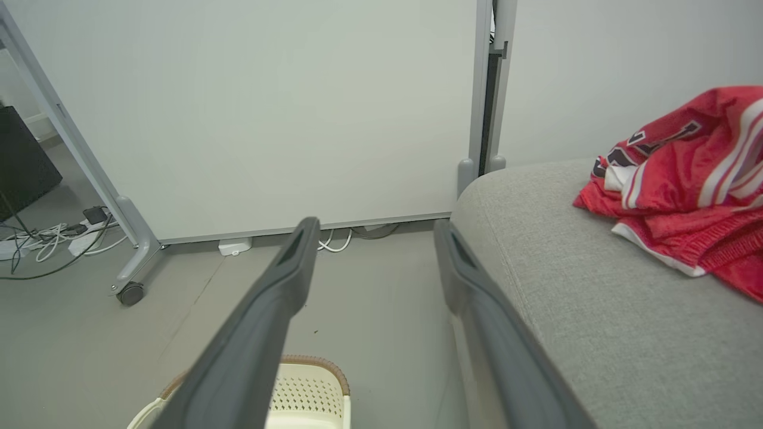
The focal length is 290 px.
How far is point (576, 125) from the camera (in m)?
0.687
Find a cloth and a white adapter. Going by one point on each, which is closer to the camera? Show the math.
Cloth: at (676, 179), depth ~ 24.0 cm
White adapter: at (80, 243), depth ~ 103.0 cm
Comparison: 24.0 < 103.0
Closer: cloth
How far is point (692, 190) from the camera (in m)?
0.231
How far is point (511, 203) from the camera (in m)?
0.387
